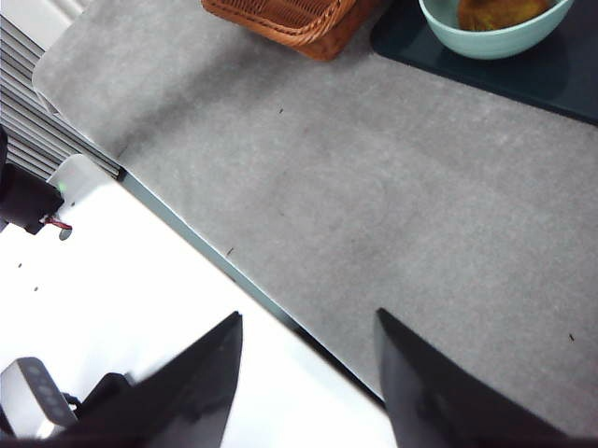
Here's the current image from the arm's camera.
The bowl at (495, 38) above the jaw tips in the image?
Yes.
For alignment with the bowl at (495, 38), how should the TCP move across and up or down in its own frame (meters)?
Shift 0.138 m to the right and 0.086 m up.
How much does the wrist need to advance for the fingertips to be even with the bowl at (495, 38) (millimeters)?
Something like 233 mm.
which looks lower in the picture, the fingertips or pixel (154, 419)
Pixel (154, 419) is lower in the picture.
